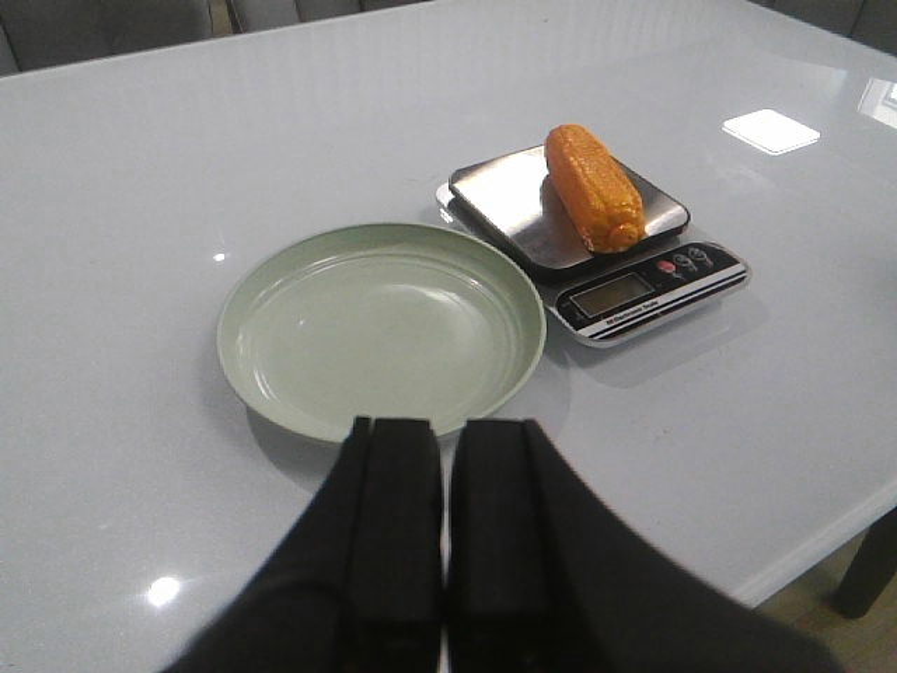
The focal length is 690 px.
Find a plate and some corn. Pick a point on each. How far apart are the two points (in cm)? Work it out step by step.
Plate: at (381, 321), depth ≈ 44.8 cm
Corn: at (599, 196), depth ≈ 43.9 cm
Gap across the image ≈ 16.1 cm
Depth gap = 44.8 - 43.9 = 0.9 cm
Total distance = sqrt(gap across the image^2 + depth gap^2) = sqrt(16.1^2 + 0.9^2) = 16.1 cm
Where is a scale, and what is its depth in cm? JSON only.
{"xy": [611, 297], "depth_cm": 44.3}
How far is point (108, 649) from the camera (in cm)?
30.3
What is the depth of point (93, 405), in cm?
40.6
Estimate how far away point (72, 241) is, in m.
0.530
